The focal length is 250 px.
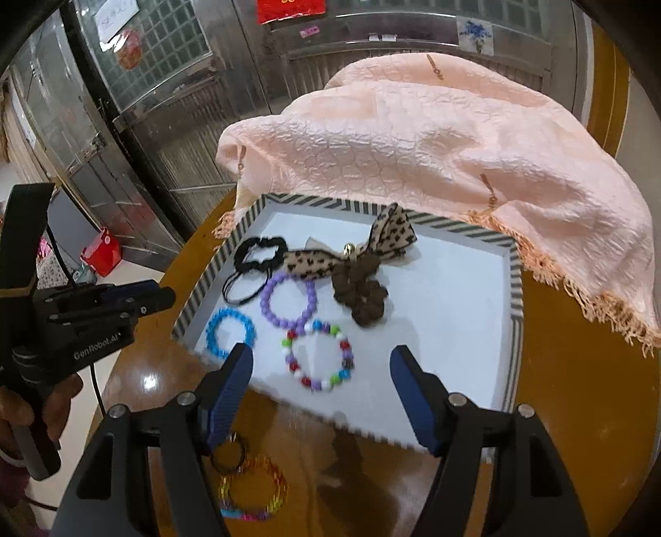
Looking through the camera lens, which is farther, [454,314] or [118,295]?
[454,314]

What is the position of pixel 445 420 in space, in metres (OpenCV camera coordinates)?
(0.041, 0.045, 0.066)

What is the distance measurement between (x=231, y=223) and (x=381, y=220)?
0.790 ft

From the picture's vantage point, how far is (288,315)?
263 millimetres

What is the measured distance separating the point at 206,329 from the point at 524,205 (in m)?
0.42

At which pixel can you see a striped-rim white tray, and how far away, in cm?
[514,289], 19.7 cm

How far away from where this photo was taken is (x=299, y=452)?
187 millimetres

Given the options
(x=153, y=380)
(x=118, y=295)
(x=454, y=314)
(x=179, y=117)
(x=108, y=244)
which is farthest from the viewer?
(x=108, y=244)

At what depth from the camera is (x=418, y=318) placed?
0.759 ft

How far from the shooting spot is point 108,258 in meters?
1.83

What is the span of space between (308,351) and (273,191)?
0.23m

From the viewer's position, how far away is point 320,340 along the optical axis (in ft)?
0.79

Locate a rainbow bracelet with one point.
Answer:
(252, 492)

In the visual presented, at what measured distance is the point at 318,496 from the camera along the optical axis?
0.16m

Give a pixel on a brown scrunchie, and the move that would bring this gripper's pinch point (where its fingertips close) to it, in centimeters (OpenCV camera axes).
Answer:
(363, 305), offset (4.0, -1.5, 10.3)

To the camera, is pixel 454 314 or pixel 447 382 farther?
pixel 454 314

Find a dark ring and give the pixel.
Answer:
(231, 455)

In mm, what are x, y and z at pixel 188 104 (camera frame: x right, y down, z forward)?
(-443, -600, 611)

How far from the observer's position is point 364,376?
213 mm

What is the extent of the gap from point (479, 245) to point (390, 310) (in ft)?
0.45

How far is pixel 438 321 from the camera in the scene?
224 mm

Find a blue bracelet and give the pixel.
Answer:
[212,330]

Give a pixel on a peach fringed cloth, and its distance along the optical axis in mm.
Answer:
(454, 144), 259 mm
